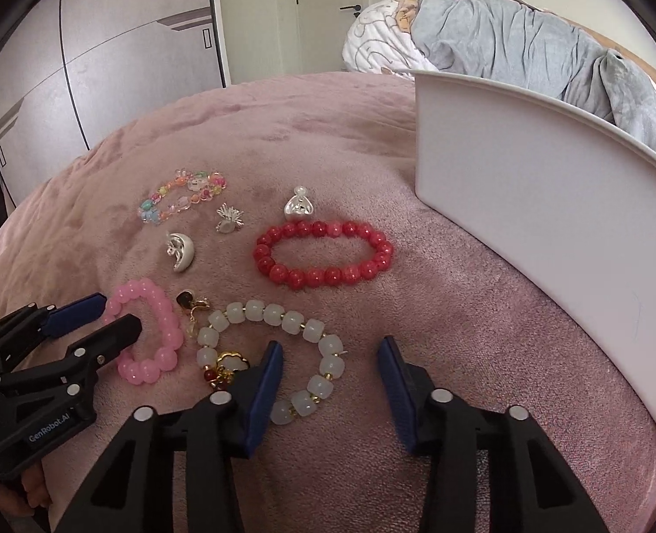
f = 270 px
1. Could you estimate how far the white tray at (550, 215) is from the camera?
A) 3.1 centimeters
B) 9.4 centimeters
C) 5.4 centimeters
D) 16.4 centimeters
B)
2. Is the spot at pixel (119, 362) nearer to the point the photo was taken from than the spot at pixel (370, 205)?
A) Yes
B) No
A)
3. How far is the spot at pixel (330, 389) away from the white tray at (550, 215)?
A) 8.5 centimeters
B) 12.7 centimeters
B)
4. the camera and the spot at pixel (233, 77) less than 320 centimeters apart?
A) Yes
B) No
A)
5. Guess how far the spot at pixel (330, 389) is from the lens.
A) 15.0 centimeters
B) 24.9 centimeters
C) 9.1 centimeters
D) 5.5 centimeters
C)
